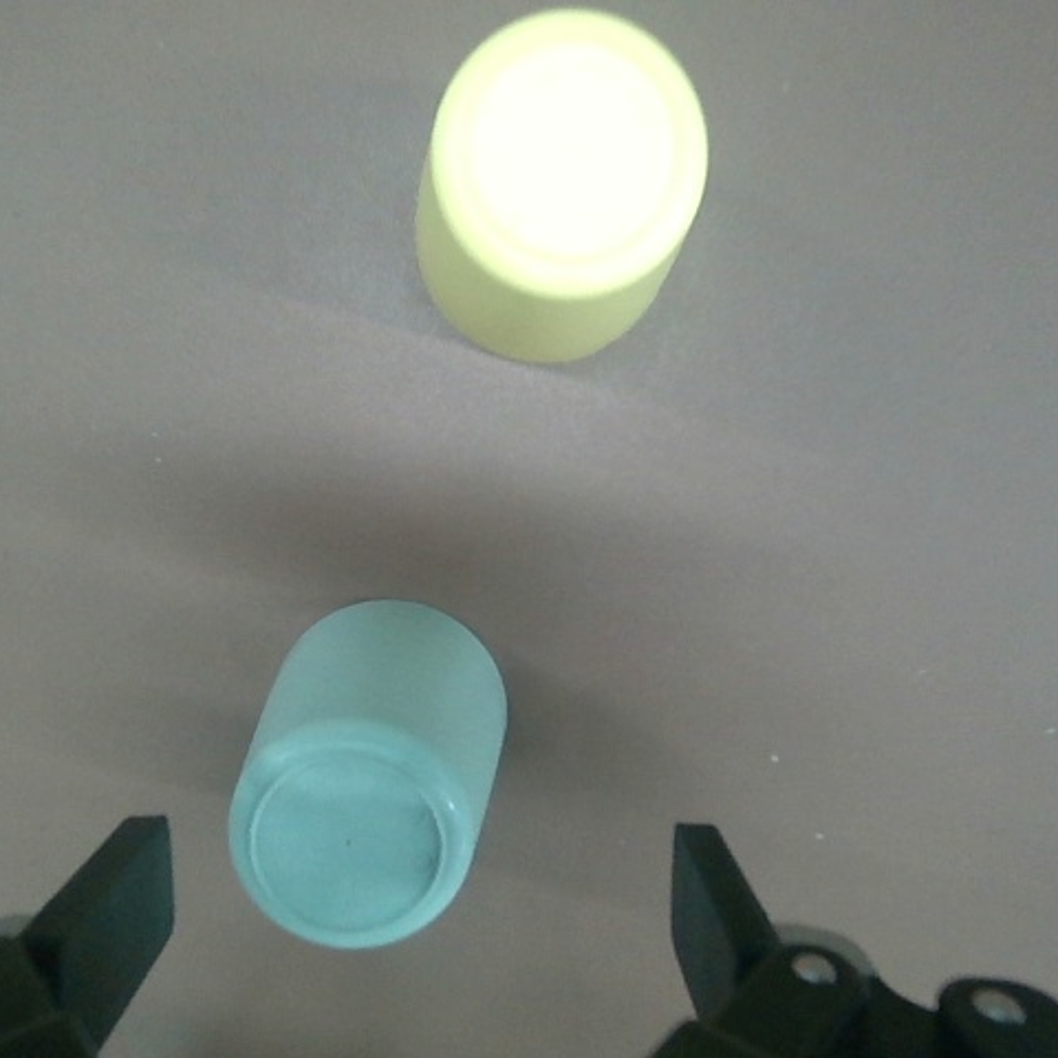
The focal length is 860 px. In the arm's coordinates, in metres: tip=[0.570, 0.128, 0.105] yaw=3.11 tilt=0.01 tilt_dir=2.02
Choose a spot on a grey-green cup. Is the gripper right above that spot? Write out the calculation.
Grey-green cup: at (371, 805)
Going straight down, the gripper lands at: (436, 785)
Offset right in the picture ≈ -0.015 m
Offset up in the picture ≈ -0.004 m
Picture right, in the arm's axes = (cos(yaw), sin(yaw)) = (cos(3.11), sin(3.11)) = (-1.000, 0.032)
Picture up, in the arm's axes = (-sin(yaw), cos(yaw)) = (-0.032, -1.000)
Move = offset right · picture right + offset up · picture up = -0.015 · (-1.000, 0.032) + (-0.004) · (-0.032, -1.000) = (0.015, 0.004) m
New position = tip + move = (0.570, 0.128) + (0.015, 0.004) = (0.585, 0.132) m
Distance to move = √(0.015² + 0.004²) = 0.016 m
Lined up (within 0.02 m)? 0.016 < 0.02, so yes
